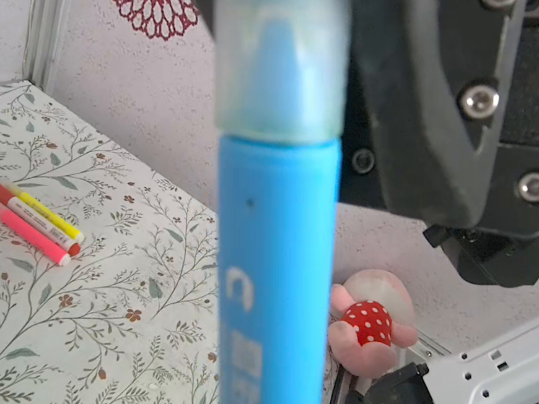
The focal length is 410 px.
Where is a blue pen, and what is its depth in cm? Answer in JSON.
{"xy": [288, 10], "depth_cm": 4.5}
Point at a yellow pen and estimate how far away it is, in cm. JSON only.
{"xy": [24, 196], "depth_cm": 53.8}
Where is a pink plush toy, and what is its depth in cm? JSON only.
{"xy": [371, 302], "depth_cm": 61.3}
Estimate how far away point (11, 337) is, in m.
0.41
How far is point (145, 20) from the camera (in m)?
0.71
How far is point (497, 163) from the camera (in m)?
0.10
